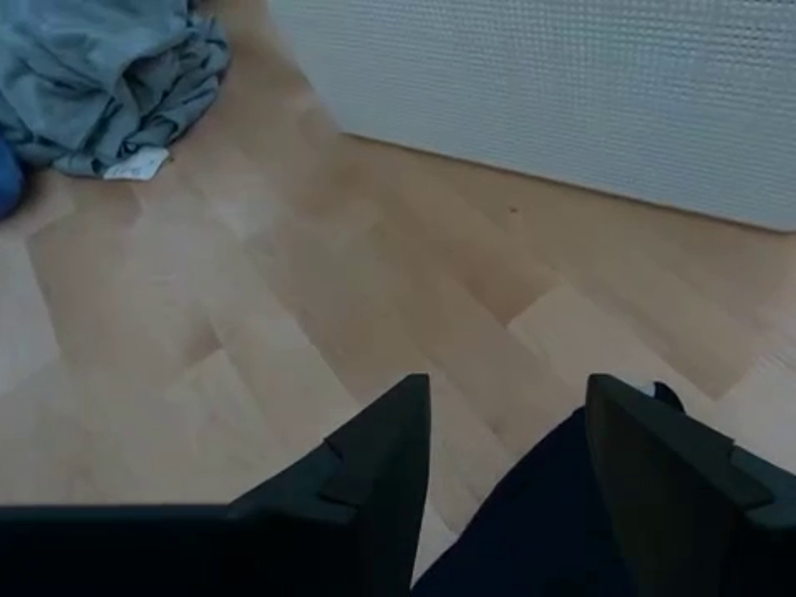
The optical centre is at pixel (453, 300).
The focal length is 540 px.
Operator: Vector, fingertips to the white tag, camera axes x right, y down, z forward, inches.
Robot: (-10.5, -4.9, 12.6)
